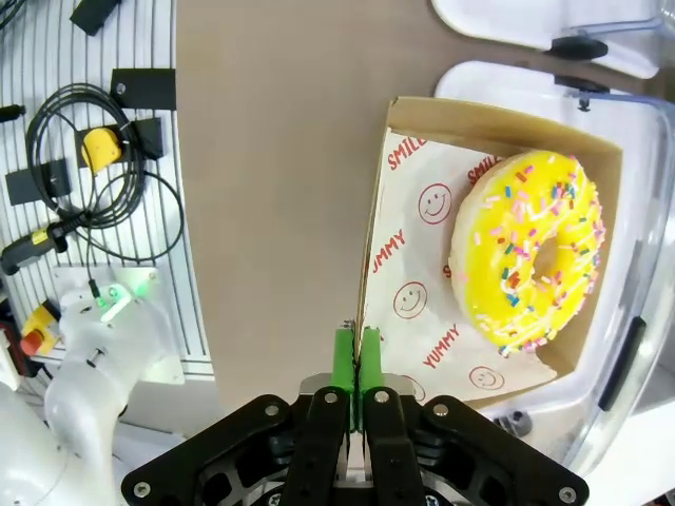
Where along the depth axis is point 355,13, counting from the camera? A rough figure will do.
~314 mm

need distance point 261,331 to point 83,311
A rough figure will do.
~332 mm

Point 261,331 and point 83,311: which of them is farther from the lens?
point 83,311

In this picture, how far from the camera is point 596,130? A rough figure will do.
~349 mm

